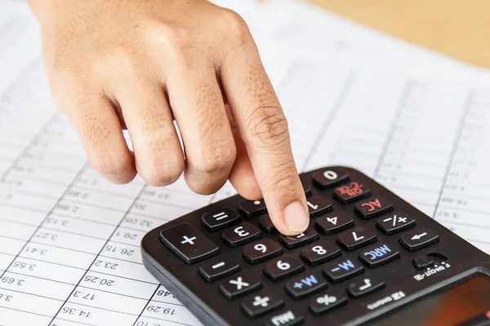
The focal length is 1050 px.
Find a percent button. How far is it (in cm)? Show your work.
Location: (326, 303)
Edge pixels: (309, 306), (346, 299)
Apparent span = √((346 − 309)² + (306 − 299)²) = 38 px
Physical span ≈ 1.3 cm
Distance from the camera = focal length × physical span ÷ apparent span = 1050 × 1.3 ÷ 38 = 35.9 cm
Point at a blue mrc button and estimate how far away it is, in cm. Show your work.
Location: (379, 255)
Edge pixels: (360, 258), (398, 252)
Apparent span = √((398 − 360)² + (258 − 252)²) = 38 px
Physical span ≈ 1.4 cm
Distance from the camera = focal length × physical span ÷ apparent span = 1050 × 1.4 ÷ 38 = 38.7 cm
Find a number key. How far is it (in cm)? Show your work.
Location: (320, 253)
Edge pixels: (301, 257), (339, 248)
Apparent span = √((339 − 301)² + (257 − 248)²) = 39 px
Physical span ≈ 1.4 cm
Distance from the camera = focal length × physical span ÷ apparent span = 1050 × 1.4 ÷ 39 = 37.7 cm
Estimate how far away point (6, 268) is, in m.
0.409
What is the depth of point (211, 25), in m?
0.400
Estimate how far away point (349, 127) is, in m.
0.516
